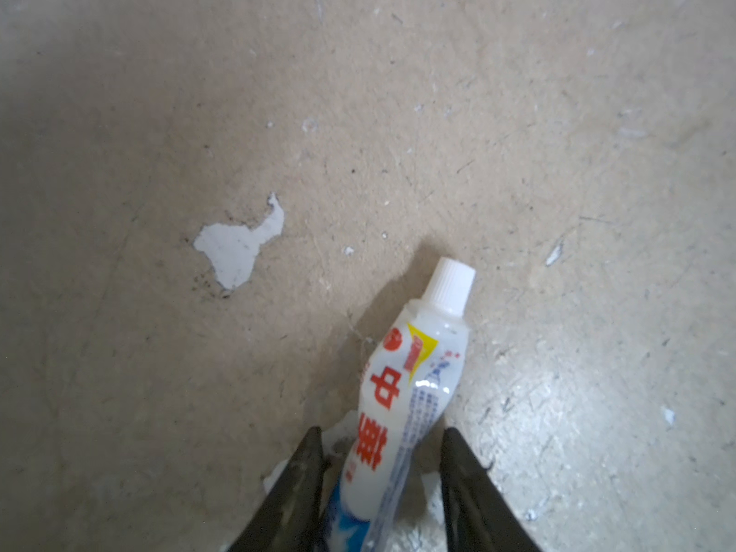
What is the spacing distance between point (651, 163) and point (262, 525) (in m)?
0.14

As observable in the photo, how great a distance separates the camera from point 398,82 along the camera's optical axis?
97 mm

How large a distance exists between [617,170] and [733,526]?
0.11 meters

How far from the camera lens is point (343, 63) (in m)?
0.10

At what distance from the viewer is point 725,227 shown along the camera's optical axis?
0.304 ft

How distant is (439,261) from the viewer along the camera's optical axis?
0.10 m

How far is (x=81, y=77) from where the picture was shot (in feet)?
0.34

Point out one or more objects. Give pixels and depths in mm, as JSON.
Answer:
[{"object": "toothpaste tube", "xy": [408, 382], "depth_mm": 81}, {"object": "tabletop", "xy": [565, 143], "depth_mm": 95}]

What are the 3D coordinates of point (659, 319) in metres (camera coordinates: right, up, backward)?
(0.093, -0.013, -0.094)

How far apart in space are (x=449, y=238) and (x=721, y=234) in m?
0.09

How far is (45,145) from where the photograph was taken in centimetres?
10.4

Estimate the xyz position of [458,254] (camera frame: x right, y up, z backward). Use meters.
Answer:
(0.029, 0.006, -0.097)

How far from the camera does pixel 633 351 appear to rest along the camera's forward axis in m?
0.10

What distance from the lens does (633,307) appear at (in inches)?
3.72
